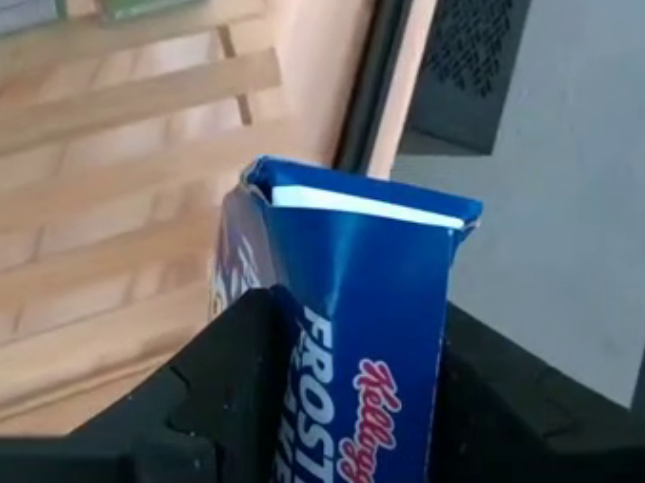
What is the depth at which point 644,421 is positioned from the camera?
0.218 feet

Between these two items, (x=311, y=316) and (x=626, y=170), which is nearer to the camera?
(x=311, y=316)

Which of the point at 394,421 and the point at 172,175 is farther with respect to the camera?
the point at 172,175

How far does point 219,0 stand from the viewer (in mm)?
230

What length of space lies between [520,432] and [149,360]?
0.649ft

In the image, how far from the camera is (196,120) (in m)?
0.233

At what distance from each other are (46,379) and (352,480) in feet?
0.596

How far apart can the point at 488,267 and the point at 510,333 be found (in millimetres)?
174

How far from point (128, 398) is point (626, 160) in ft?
5.843

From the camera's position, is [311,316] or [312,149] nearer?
[311,316]

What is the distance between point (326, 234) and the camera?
8.2 cm

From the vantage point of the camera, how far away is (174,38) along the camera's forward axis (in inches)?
8.91

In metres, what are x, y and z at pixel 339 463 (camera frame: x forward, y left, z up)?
(0.080, -0.002, -0.028)

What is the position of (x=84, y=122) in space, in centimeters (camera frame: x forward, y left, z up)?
(21.8, 8.8, 4.4)

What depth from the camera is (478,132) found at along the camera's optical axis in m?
0.795

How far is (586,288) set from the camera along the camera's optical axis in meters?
1.615

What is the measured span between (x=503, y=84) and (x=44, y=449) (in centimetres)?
83.9

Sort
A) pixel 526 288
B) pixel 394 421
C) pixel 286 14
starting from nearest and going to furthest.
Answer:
pixel 394 421
pixel 286 14
pixel 526 288

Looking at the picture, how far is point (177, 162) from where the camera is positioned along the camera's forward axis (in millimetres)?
232

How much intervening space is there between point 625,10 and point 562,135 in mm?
375

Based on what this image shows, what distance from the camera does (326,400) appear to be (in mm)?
80

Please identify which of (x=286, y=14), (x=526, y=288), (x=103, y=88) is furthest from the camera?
(x=526, y=288)

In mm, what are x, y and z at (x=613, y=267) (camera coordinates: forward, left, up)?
(1645, -744, -64)
